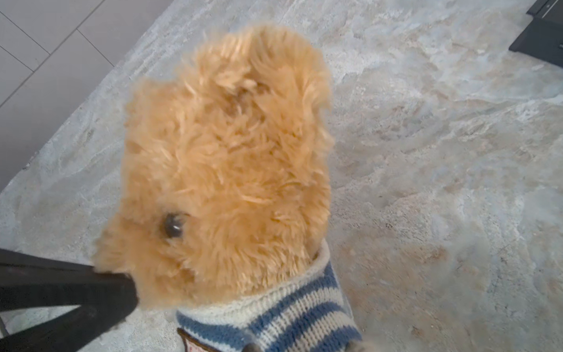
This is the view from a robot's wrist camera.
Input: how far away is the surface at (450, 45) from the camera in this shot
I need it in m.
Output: 0.308
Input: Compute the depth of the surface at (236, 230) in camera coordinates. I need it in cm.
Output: 10.7
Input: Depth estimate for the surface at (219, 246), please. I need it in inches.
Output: 4.2
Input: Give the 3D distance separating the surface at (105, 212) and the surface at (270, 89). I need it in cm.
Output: 34.4
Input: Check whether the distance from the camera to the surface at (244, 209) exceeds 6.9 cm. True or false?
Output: true
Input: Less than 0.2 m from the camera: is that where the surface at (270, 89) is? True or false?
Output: true
